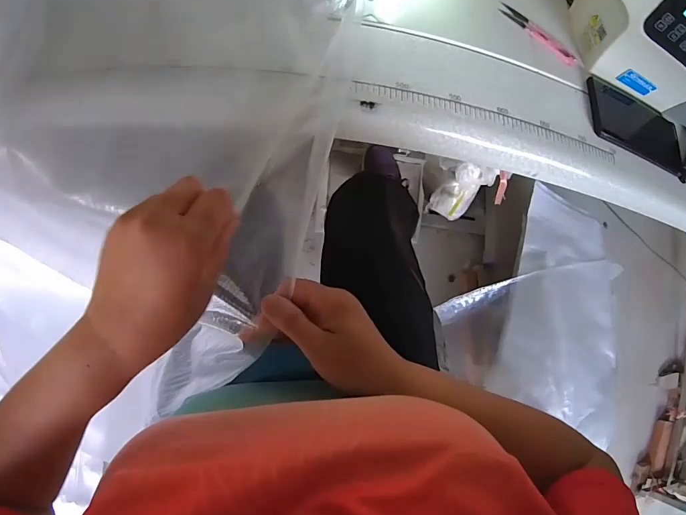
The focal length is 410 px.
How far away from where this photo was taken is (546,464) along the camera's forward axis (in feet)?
0.826

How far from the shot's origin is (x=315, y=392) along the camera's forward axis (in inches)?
11.99

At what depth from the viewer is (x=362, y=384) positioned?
0.282 metres

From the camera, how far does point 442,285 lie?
3.470 ft

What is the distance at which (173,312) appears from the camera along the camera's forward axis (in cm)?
20.8

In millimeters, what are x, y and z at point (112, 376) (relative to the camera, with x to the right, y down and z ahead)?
(-127, 65, 197)

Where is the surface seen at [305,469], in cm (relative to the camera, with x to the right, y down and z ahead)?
(-1.6, 10.2, 18.1)

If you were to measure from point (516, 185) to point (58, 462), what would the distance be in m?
1.109

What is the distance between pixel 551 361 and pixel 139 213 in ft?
2.570

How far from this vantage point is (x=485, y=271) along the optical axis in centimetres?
102.8

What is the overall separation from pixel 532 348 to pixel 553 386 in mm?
91

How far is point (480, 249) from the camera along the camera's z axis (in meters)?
1.070

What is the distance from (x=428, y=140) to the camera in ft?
1.160

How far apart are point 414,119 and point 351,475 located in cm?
28.0

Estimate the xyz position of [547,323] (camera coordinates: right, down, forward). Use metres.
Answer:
(0.414, 0.119, 0.750)

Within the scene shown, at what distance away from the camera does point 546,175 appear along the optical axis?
0.376 meters
